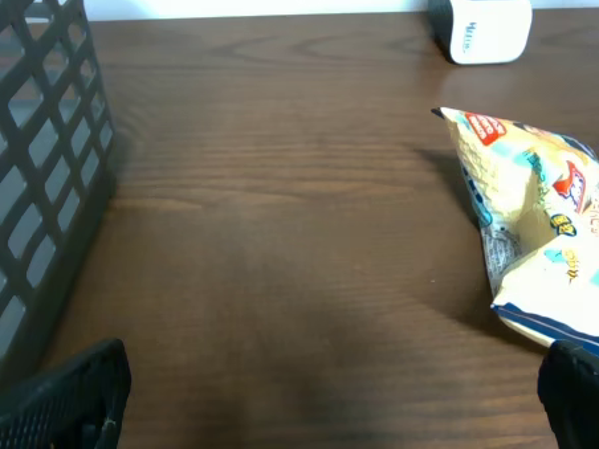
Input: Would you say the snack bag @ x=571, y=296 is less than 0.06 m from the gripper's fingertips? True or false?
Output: False
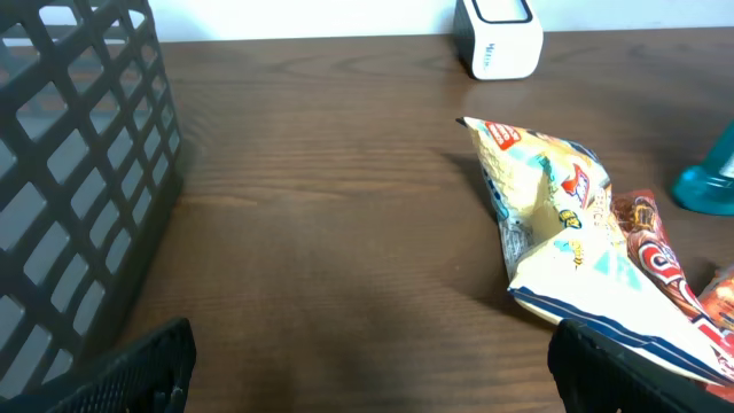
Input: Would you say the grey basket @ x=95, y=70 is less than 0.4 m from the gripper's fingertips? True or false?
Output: True
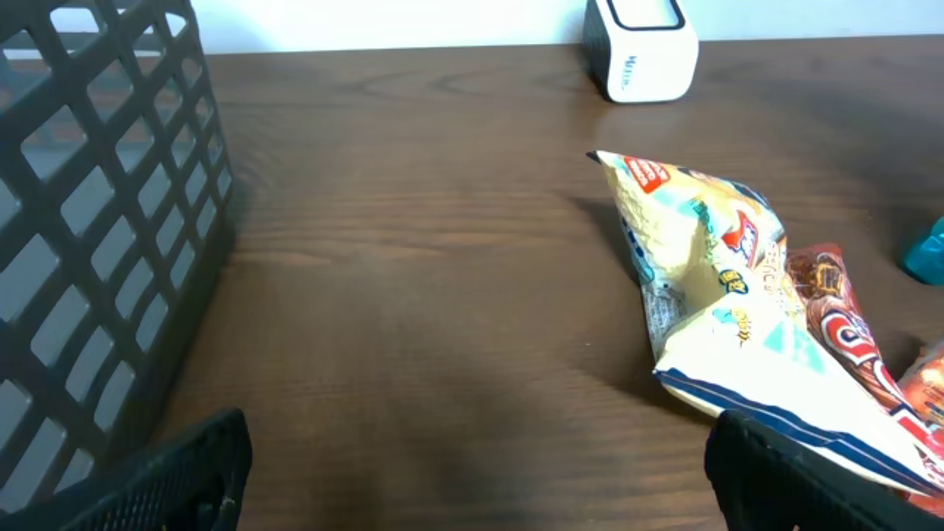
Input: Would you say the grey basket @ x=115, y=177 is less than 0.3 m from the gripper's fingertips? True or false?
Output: True
